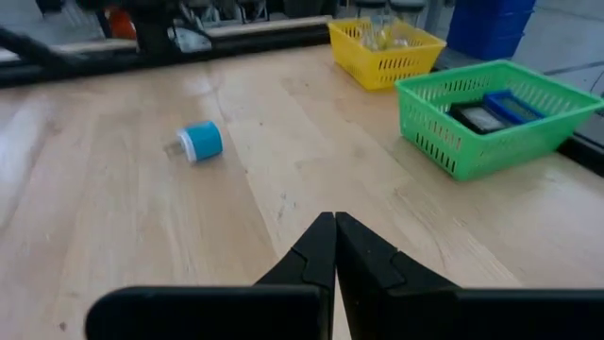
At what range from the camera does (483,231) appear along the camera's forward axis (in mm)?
231

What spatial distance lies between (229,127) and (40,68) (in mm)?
318

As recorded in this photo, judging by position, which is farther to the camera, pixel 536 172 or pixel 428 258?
pixel 536 172

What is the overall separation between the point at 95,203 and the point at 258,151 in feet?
0.486

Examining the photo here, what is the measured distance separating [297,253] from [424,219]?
194 millimetres

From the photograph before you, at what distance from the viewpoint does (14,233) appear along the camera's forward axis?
9.15 inches

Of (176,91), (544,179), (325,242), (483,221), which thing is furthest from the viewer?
(176,91)

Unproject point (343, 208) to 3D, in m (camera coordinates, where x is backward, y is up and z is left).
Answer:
(-0.252, -0.029, -0.032)

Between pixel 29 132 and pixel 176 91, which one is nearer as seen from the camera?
pixel 29 132

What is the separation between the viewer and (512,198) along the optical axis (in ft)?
0.844

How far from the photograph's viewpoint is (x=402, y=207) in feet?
0.824

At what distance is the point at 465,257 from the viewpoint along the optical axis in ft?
0.701

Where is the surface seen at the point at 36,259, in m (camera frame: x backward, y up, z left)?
(-0.215, -0.061, 0.188)

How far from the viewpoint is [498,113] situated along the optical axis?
1.011ft

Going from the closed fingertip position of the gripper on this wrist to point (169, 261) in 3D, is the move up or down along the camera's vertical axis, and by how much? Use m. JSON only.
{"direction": "down", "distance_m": 0.043}

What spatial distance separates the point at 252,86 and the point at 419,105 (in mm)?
243

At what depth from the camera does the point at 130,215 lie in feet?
0.806

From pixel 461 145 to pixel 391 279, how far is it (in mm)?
219

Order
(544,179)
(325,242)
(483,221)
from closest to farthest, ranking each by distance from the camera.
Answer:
(325,242)
(483,221)
(544,179)

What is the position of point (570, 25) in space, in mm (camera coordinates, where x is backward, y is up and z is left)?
(-3210, 1547, -2804)

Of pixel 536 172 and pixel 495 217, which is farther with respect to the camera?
pixel 536 172

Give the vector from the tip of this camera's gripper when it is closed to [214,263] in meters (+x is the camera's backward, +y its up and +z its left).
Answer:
(-0.102, -0.044, 0.072)

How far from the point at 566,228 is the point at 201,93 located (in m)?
0.412

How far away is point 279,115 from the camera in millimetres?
368

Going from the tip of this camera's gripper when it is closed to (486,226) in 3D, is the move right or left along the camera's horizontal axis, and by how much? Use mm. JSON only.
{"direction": "right", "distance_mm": 130}

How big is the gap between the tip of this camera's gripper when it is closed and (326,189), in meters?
0.160

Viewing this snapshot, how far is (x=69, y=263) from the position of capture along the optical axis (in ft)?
0.695
